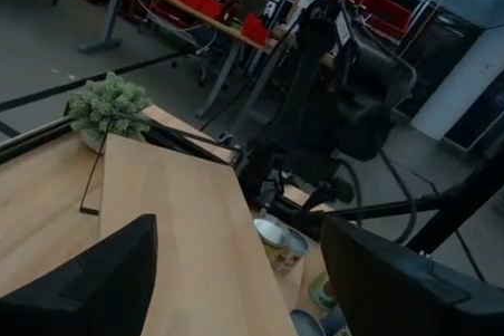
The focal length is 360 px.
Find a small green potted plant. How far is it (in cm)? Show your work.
Pixel: (108, 96)
Opposite edges: (72, 124), (146, 98)
Span in the image = √((146 - 72)² + (124 - 98)²) = 78 px
Actual span ≈ 14.5 cm
Distance from the camera = focal length · actual span / span in the image = 360 · 14.5 / 78 = 66.9 cm
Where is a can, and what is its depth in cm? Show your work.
Pixel: (297, 243)
Opposite edges: (288, 272), (299, 234)
Span in the image = √((299 - 288)² + (272 - 234)²) = 40 px
Actual span ≈ 7.3 cm
Distance from the camera = focal length · actual span / span in the image = 360 · 7.3 / 40 = 65.7 cm
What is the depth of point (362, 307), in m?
0.084
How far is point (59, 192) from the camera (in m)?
0.580
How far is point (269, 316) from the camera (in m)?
0.357
